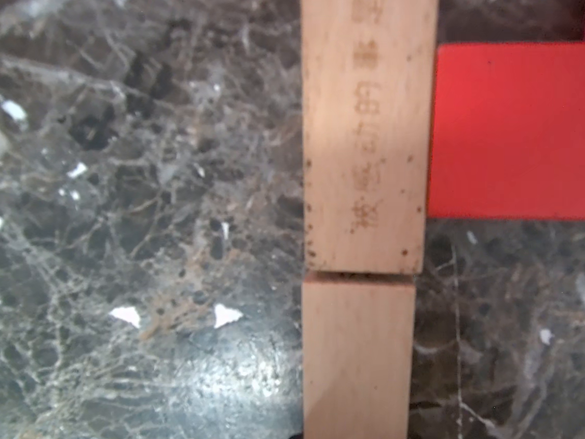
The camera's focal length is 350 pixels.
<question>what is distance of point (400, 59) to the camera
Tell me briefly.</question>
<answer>From where the picture was taken, point (400, 59) is about 2.5in away.</answer>
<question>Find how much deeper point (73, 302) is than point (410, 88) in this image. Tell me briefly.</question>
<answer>Seen from the camera, point (73, 302) lies further off than point (410, 88) by about 1.7in.</answer>
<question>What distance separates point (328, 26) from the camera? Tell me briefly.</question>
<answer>Measured from the camera, point (328, 26) is 2.6in away.</answer>
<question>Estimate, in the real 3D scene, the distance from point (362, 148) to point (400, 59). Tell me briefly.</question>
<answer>Measured point to point, point (362, 148) and point (400, 59) are 0.6in apart.</answer>
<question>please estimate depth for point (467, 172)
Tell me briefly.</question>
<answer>The range from the camera to point (467, 172) is 2.5in.</answer>
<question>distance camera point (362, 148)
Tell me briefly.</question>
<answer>From the lens, point (362, 148) is about 2.7in away.</answer>
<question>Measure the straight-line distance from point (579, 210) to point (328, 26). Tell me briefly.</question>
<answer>The actual distance between point (579, 210) and point (328, 26) is close to 2.3in.</answer>
